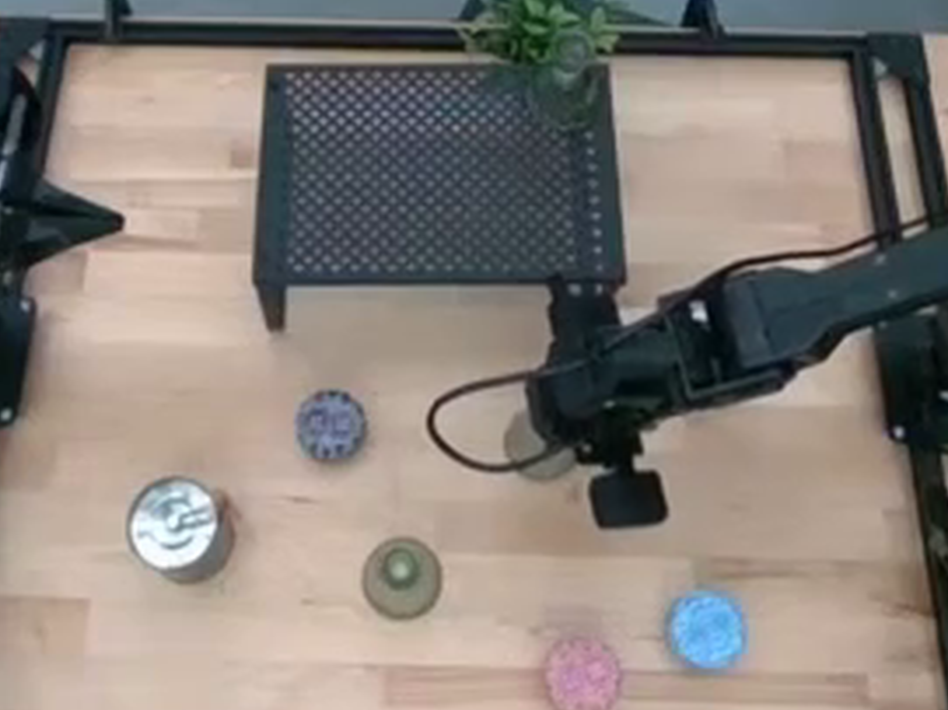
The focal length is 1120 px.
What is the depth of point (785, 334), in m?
0.726
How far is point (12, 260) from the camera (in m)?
0.704
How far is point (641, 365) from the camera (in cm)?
75.5
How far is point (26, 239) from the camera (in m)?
0.699
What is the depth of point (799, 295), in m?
0.729
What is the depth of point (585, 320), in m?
0.900
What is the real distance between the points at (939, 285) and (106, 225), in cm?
52.3
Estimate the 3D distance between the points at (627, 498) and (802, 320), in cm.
20.7
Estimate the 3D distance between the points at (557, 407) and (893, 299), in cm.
25.1
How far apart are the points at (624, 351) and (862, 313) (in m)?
0.152
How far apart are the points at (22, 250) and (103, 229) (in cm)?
5.7
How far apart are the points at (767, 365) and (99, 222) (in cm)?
44.2
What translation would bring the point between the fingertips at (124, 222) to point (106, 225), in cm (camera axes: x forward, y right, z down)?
-0.8, -0.9, 0.2
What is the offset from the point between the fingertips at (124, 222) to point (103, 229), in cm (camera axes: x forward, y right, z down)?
-0.9, -1.1, 0.4
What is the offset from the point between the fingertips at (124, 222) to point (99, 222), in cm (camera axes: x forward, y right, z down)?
-0.8, -1.3, 0.0
